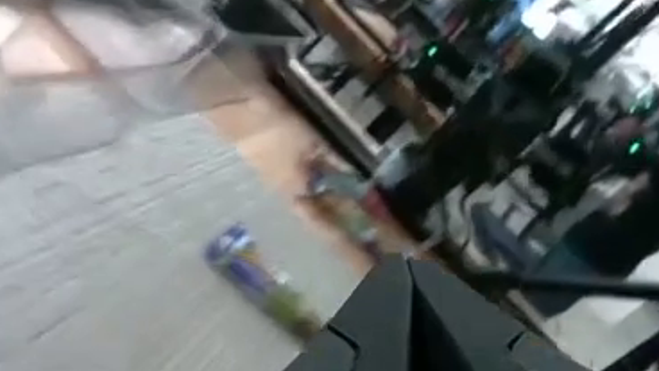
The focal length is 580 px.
From the viewpoint of this photo, the spot at column 40, row 140 is 39 cm away.
Of the two, the spot at column 92, row 260 and the spot at column 505, row 120, the one nearest the camera is the spot at column 92, row 260.
From the viewpoint of this photo, the spot at column 573, row 108 is 60 cm away.
In camera coordinates, the spot at column 326, row 178 has a depth of 68 cm.
The spot at column 154, row 56 appears at a camera distance of 46 cm.
A string stretched from the spot at column 627, row 285 to the spot at column 154, row 56 would measure 62 cm.
The spot at column 627, row 285 has a depth from the camera of 71 cm.
